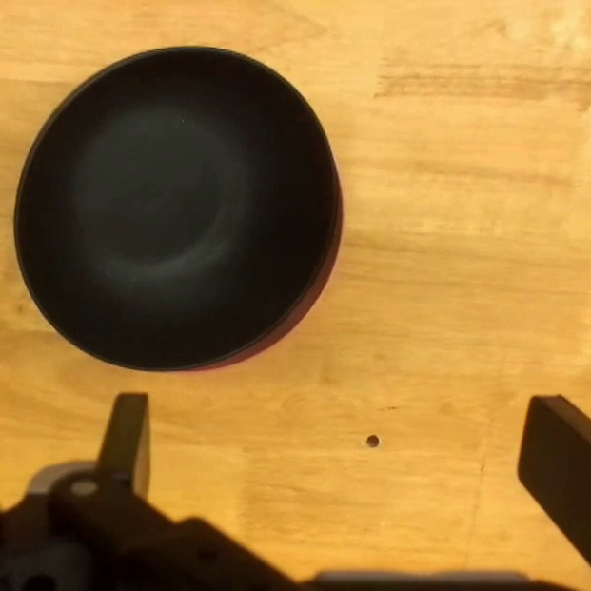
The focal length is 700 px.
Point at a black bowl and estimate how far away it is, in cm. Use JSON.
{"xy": [178, 196], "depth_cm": 43.3}
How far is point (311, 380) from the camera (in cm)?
46.8
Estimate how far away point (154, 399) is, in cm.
47.1
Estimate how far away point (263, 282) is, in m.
0.430
